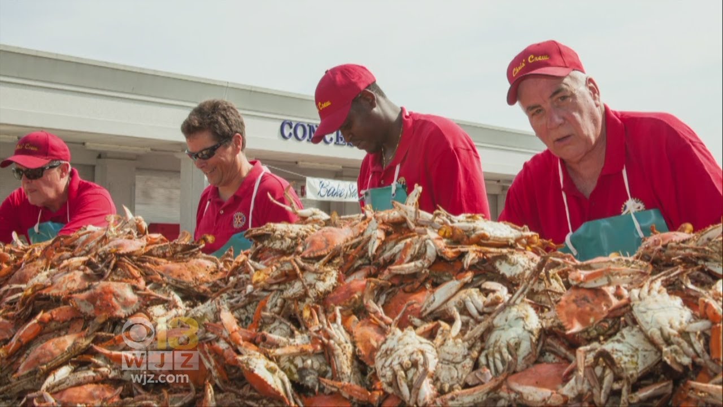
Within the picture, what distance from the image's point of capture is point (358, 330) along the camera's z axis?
1686mm

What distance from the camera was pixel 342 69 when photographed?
11.7 feet

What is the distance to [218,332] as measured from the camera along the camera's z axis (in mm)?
1786

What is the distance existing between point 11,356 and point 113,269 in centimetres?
42

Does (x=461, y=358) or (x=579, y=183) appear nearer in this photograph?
(x=461, y=358)

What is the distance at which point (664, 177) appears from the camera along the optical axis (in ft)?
8.80

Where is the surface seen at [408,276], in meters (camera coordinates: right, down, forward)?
(0.13, 0.21, 1.84)

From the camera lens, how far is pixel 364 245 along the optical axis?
1.96 meters

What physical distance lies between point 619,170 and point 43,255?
8.06 ft

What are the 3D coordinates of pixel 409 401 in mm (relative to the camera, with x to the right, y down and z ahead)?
(108, 447, 1472)

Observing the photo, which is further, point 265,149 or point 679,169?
point 265,149

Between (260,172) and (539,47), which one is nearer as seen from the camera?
(539,47)

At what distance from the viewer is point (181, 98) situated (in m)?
12.7

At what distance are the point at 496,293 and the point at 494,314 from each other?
8 cm

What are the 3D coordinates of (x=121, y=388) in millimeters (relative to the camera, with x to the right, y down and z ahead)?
(-682, 524, 1852)

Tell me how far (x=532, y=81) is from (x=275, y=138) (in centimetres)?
1185

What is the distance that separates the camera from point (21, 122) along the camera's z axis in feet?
35.0

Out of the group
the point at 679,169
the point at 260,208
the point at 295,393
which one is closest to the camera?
the point at 295,393

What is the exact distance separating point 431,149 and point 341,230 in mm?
1488

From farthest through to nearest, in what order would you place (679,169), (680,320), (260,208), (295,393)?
(260,208) > (679,169) > (295,393) > (680,320)

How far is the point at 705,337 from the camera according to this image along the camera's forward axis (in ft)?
4.40

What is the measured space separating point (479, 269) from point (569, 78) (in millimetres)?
1286

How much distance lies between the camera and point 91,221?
3.99 metres
